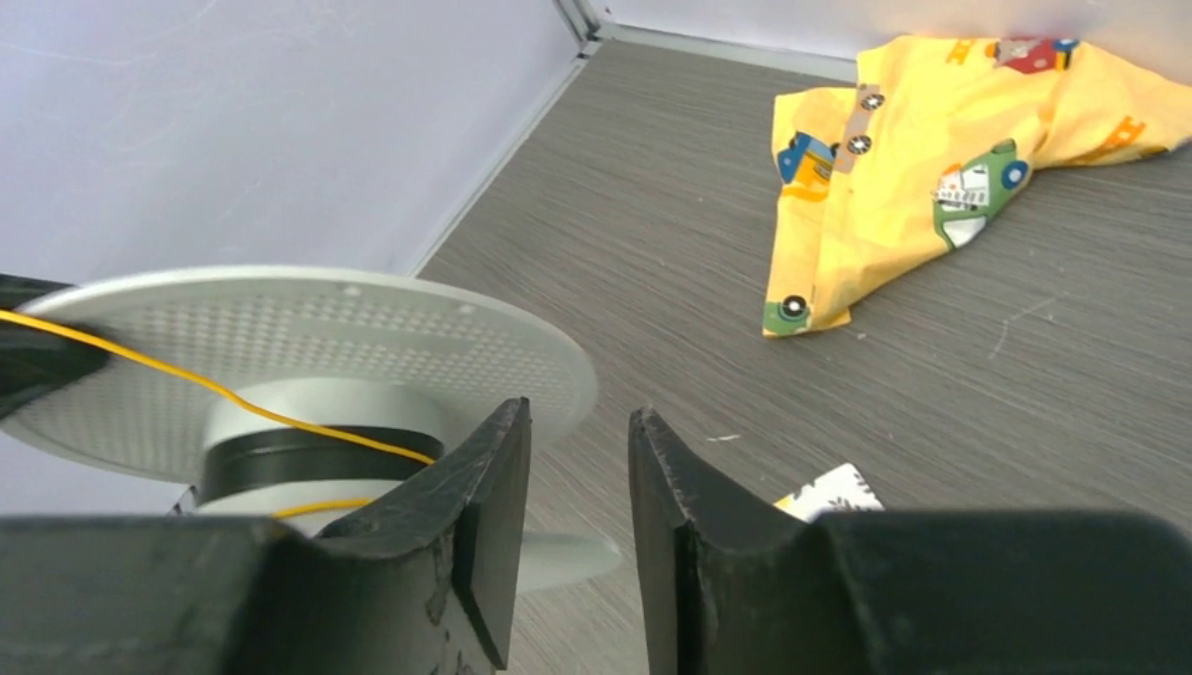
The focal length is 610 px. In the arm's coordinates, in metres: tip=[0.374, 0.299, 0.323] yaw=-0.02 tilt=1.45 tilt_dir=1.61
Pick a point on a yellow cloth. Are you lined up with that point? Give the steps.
Yellow cloth: pixel (908, 153)
Where the gripper would land, going straight down: (799, 606)
Gap right in the picture ≈ 0.145 m
Gap up in the picture ≈ 0.309 m
Picture right, in the arm's axes = (cos(yaw), sin(yaw)) = (cos(-0.02), sin(-0.02)) = (1.000, -0.020)
Picture up, in the arm's axes = (-sin(yaw), cos(yaw)) = (0.020, 1.000)
Move = gap right × picture right + gap up × picture up = 0.145 × (1.000, -0.020) + 0.309 × (0.020, 1.000) = (0.151, 0.306) m
Target = tip + move = (0.374, 0.299) + (0.151, 0.306) = (0.525, 0.605) m
Length of the move = √(0.151² + 0.306²) = 0.341 m
Lined up (within 0.02 m)? 0.341 ≥ 0.02, so no
